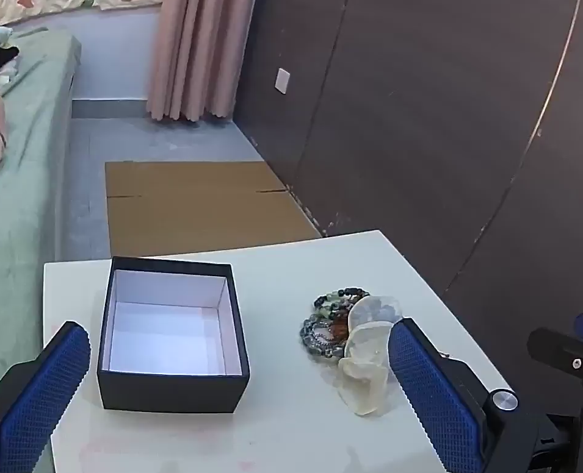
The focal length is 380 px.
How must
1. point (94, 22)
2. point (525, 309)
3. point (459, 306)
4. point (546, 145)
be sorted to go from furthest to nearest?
point (94, 22) > point (459, 306) > point (525, 309) > point (546, 145)

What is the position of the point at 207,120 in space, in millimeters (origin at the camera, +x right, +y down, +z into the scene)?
(-422, -601, 1838)

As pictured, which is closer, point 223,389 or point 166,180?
point 223,389

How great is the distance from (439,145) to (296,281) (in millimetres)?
611

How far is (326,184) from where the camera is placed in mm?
1246

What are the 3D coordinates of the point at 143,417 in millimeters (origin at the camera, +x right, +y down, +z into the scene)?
(-107, 140, 246)

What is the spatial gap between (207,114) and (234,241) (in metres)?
0.992

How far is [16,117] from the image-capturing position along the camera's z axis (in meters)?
0.546

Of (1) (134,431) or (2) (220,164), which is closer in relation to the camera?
(1) (134,431)

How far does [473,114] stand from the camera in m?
0.741

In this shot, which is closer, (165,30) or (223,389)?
(223,389)

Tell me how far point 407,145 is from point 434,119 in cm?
11.2

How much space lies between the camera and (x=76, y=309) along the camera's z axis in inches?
11.73

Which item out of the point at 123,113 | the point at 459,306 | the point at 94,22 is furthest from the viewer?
the point at 123,113

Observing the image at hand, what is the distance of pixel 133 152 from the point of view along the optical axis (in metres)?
1.412

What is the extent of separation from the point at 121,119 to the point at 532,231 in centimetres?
172.1

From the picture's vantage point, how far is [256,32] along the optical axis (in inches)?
62.09

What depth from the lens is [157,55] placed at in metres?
1.410

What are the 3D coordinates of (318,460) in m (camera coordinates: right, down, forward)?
(0.027, 0.177, 0.260)

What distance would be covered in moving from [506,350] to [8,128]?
108.7 cm

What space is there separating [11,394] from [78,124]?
70.10 inches

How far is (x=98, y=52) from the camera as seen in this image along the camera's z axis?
1.384 m

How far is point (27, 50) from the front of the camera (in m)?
0.872
